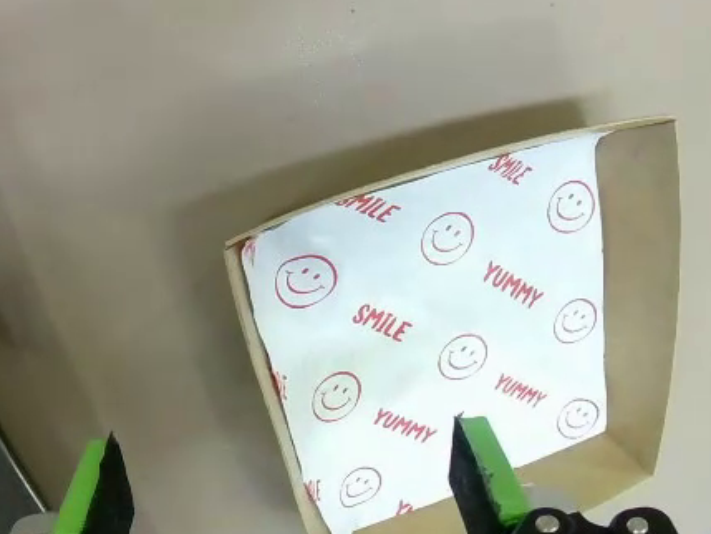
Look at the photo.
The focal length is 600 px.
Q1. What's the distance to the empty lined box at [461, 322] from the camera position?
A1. 19.7cm

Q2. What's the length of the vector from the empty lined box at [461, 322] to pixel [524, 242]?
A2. 3.3cm

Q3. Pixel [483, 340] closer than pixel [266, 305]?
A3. no

